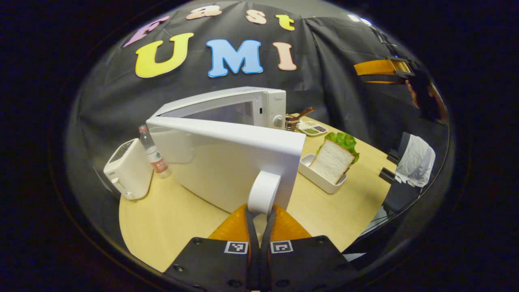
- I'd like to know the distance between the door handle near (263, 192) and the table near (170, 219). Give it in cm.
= 35.9
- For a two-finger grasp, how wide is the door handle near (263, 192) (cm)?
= 2.4
